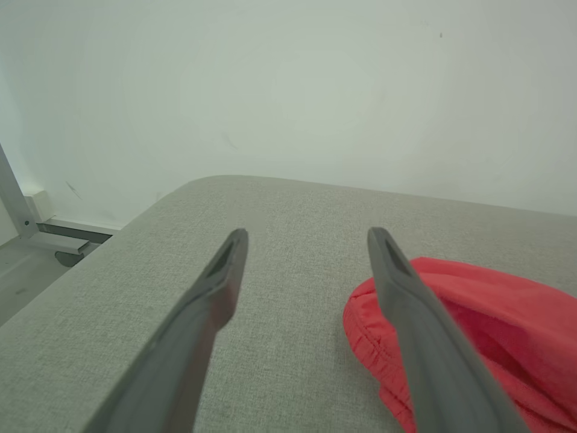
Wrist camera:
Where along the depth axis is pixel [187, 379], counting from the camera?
6.2 centimeters.

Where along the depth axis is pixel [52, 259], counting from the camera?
81.6 centimeters.

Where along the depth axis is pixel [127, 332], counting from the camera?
22.8 centimeters.

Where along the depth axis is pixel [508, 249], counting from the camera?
31.7 centimeters.

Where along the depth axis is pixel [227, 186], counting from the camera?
46.8 centimeters.

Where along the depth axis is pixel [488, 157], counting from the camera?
56.4 centimeters.

